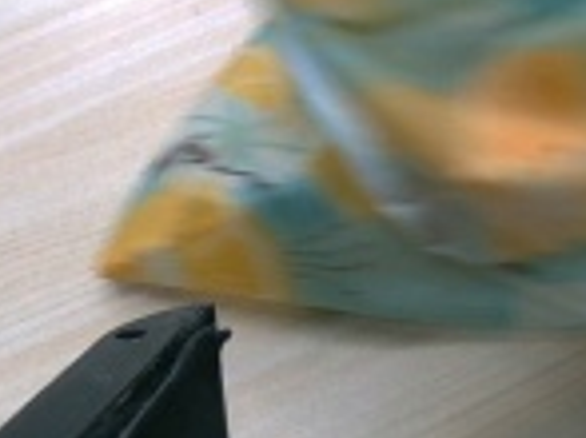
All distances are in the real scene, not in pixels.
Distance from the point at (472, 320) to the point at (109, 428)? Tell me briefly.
About 108 mm apart.
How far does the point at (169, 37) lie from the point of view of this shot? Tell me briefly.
It's roughly 229 mm from the lens.
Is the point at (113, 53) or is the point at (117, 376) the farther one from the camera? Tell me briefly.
I'd go with the point at (113, 53).
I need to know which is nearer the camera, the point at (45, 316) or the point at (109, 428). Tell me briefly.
The point at (109, 428) is closer.
